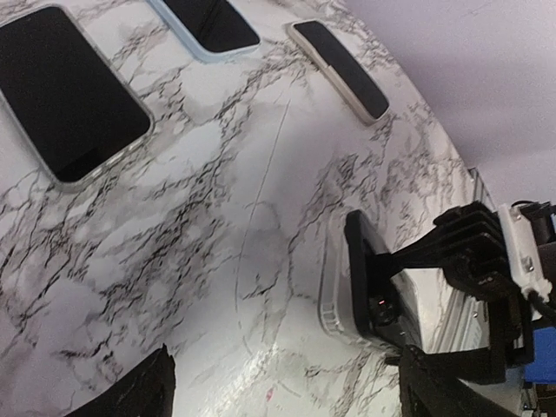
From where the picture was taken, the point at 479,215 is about 98 mm away.
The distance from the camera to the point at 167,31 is 201 mm.
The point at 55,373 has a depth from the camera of 102 mm.
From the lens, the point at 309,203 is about 228 mm away.
